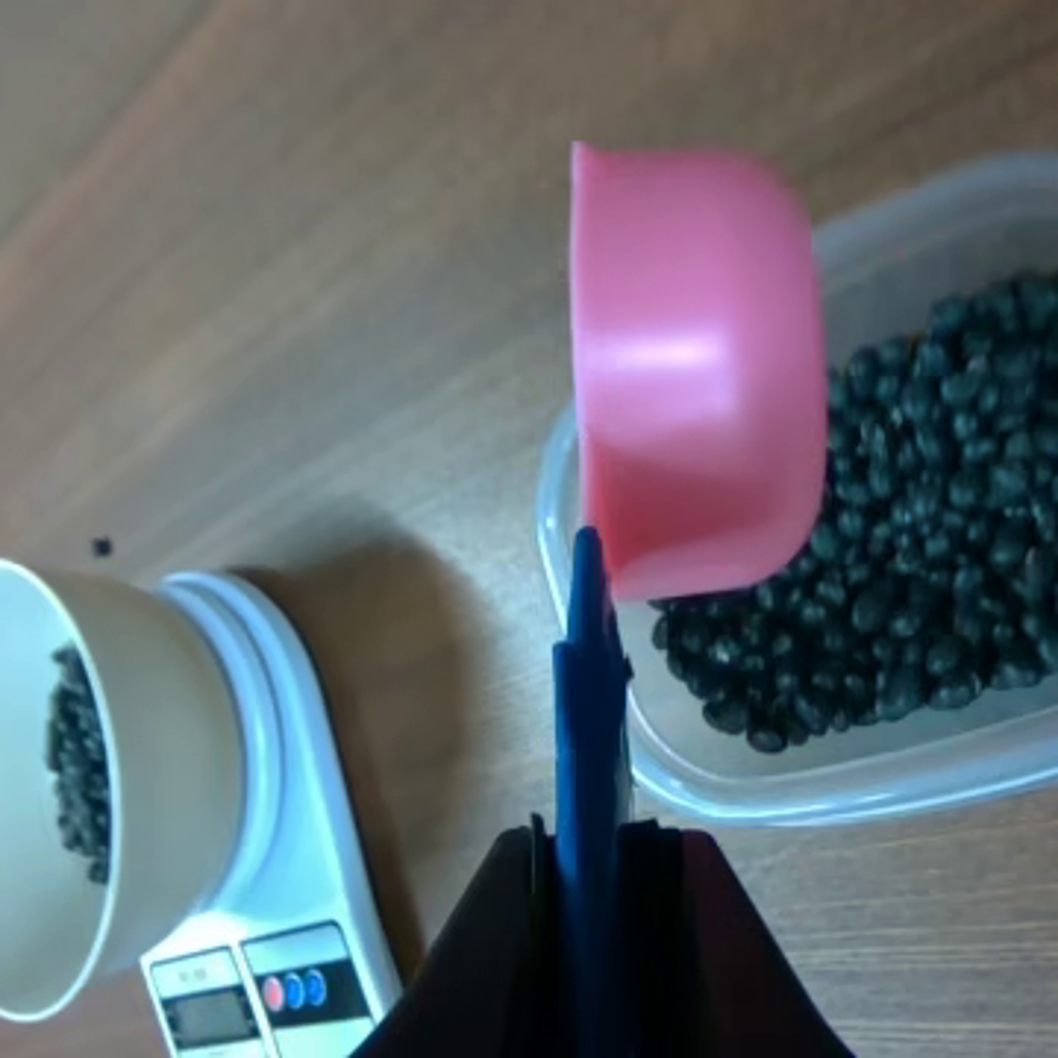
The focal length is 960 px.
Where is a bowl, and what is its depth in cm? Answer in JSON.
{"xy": [39, 930], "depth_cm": 38.2}
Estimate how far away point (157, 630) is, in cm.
34.8
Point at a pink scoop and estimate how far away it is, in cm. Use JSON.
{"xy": [697, 327], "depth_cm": 12.1}
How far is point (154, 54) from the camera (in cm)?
46.6
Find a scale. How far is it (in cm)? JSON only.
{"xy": [274, 983], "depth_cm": 38.6}
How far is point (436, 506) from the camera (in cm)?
36.4
